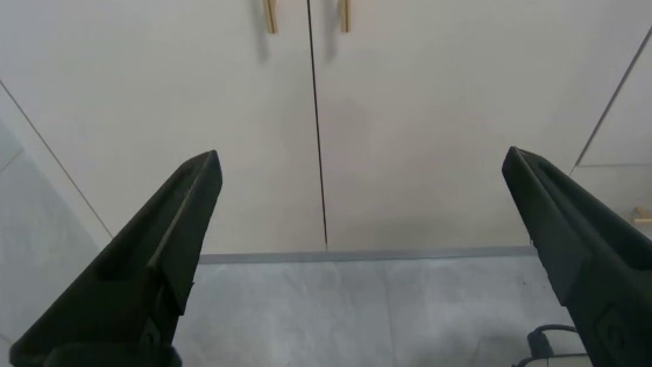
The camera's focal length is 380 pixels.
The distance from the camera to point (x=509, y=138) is 54.3 cm.
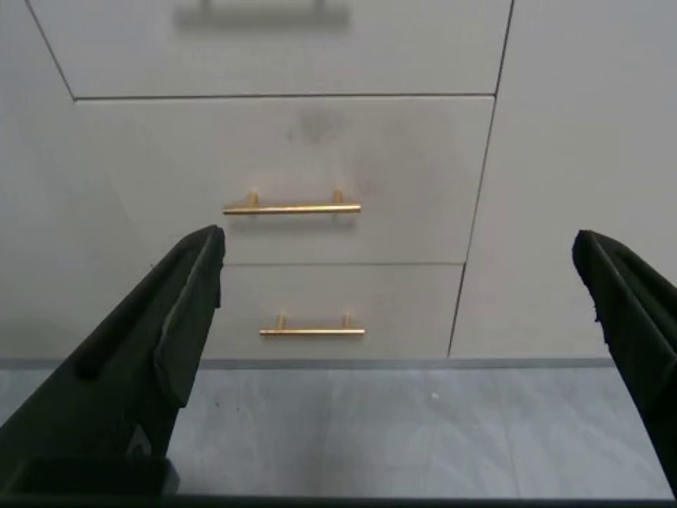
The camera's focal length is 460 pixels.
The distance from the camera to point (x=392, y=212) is 54.7 cm.
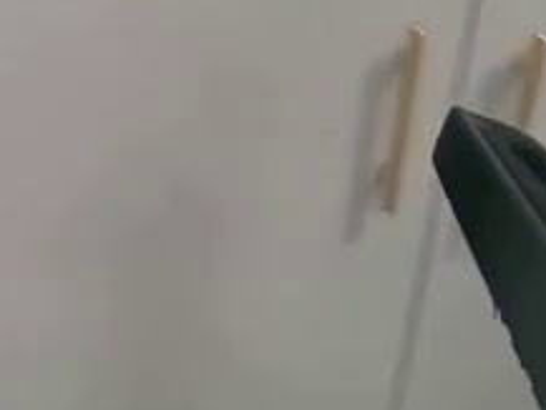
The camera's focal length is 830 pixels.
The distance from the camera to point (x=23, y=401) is 79.4 cm.
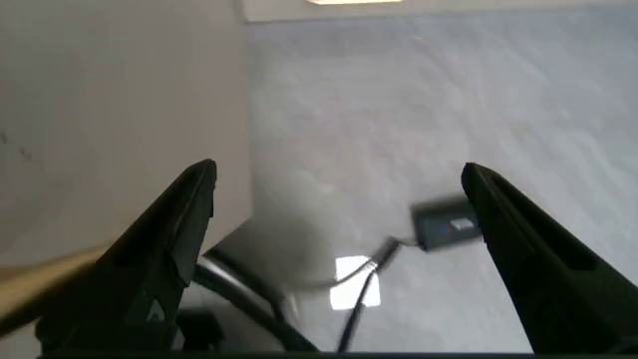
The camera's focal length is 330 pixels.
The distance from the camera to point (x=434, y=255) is 78.9 cm.
